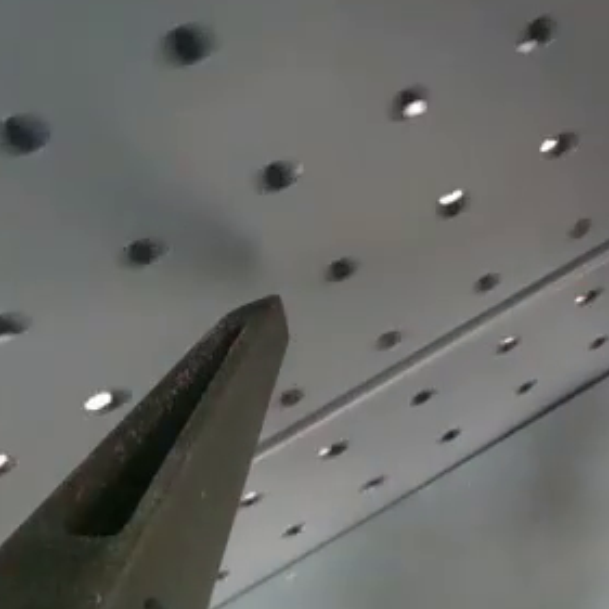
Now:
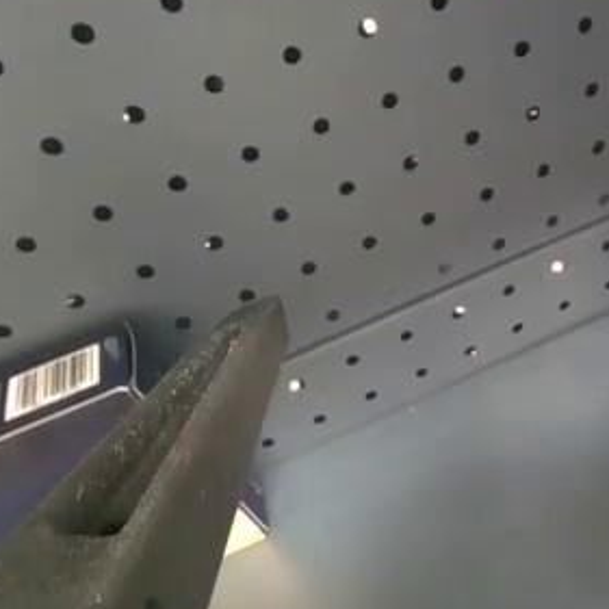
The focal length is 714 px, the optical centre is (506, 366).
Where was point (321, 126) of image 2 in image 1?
out of view
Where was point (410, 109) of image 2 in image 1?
[85, 145]
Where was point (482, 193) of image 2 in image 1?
[329, 271]
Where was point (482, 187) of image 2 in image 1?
[325, 261]
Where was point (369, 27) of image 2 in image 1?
out of view
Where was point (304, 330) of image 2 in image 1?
hidden
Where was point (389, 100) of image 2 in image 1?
[20, 132]
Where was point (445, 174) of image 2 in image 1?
[232, 256]
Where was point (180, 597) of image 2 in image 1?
on the gripper
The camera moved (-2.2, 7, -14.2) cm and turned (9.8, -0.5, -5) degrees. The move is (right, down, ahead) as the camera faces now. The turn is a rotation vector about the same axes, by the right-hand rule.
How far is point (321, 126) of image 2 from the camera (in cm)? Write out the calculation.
In image 1: out of view, so can't triangulate
Depth by eye ≈ 23.7 cm
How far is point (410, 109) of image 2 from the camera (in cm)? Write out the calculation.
In image 1: (85, 145)
Lens distortion: small
Corrected for the turn = (85, 145) rotated by (-9.8, 0.5, 5) degrees = (125, 240)
Shift in x = 125 − 410 = -285 px
Pixels from centre = 125 − 506 = -381 px
Depth = (focal length × move right − pixels from centre × move ahead) / shift = (714 × (-2.2) − (-381) × (-14.2)) / (-285) = (-1570.8 − 5410.2) / (-285) = -6981 / (-285) = 24.5 cm
